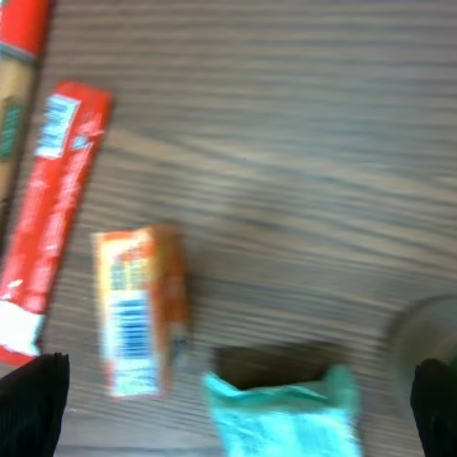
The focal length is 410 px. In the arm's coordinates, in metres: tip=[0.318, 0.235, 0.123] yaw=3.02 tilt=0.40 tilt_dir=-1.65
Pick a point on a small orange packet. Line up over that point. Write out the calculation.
Small orange packet: at (142, 312)
Spot straight below the gripper: (247, 284)
Gap right in the picture ≈ -0.044 m
Gap up in the picture ≈ -0.004 m
Picture right, in the arm's axes = (cos(yaw), sin(yaw)) = (cos(3.02), sin(3.02)) = (-0.993, 0.121)
Picture up, in the arm's axes = (-sin(yaw), cos(yaw)) = (-0.121, -0.993)
Move = gap right × picture right + gap up × picture up = -0.044 × (-0.993, 0.121) + (-0.004) × (-0.121, -0.993) = (0.044, -0.001) m
Target = tip + move = (0.318, 0.235) + (0.044, -0.001) = (0.362, 0.234) m
Distance to move = √(0.044² + (-0.001)²) = 0.044 m
Already lined up (within 0.02 m)? 0.044 ≥ 0.02, so no
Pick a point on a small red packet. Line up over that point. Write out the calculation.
Small red packet: at (78, 103)
Spot straight below the gripper: (247, 284)
Gap right in the picture ≈ -0.090 m
Gap up in the picture ≈ 0.096 m
Picture right, in the arm's axes = (cos(yaw), sin(yaw)) = (cos(3.02), sin(3.02)) = (-0.993, 0.121)
Picture up, in the arm's axes = (-sin(yaw), cos(yaw)) = (-0.121, -0.993)
Move = gap right × picture right + gap up × picture up = -0.090 × (-0.993, 0.121) + 0.096 × (-0.121, -0.993) = (0.078, -0.106) m
Target = tip + move = (0.318, 0.235) + (0.078, -0.106) = (0.396, 0.129) m
Distance to move = √(0.078² + (-0.106)²) = 0.132 m
Already lined up (within 0.02 m)? 0.132 ≥ 0.02, so no
